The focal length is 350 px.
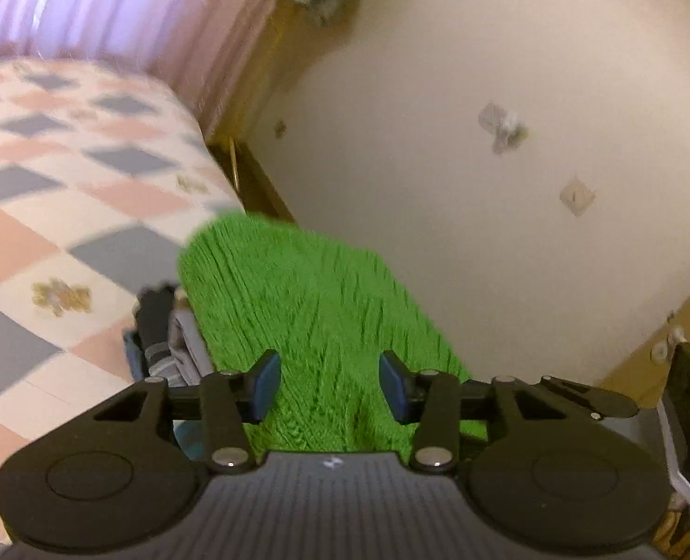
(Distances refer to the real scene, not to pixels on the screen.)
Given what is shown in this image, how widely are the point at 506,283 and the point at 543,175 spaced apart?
38.8 centimetres

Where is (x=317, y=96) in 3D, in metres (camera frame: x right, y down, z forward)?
(-0.145, -0.993, 1.683)

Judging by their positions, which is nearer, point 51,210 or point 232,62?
point 51,210

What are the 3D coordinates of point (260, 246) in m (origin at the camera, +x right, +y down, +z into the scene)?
(-0.064, -0.025, 0.254)

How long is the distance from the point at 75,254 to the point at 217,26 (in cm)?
159.6

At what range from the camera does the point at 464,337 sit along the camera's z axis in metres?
1.223

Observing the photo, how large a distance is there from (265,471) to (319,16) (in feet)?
5.937

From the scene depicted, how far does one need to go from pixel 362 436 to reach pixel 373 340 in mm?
82

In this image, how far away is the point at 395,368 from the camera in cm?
11.6

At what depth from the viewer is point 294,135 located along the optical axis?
1836 millimetres

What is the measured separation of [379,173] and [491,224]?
0.561 metres

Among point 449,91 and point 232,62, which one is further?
point 232,62

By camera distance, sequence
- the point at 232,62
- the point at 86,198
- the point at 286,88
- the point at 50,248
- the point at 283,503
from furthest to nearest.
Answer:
1. the point at 286,88
2. the point at 232,62
3. the point at 86,198
4. the point at 50,248
5. the point at 283,503

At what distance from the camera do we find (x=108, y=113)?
24.85 inches

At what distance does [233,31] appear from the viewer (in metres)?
1.346

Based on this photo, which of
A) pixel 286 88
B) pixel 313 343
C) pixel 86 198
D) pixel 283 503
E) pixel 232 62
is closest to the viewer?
pixel 283 503

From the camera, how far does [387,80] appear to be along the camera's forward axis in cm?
136.4

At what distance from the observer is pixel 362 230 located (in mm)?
1549

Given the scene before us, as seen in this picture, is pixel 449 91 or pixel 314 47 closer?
pixel 449 91

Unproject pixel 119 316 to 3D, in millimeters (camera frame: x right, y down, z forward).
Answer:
(-285, 48, 369)

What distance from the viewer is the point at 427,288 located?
52.28 inches

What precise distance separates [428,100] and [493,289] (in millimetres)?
789

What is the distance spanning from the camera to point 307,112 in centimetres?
174.6
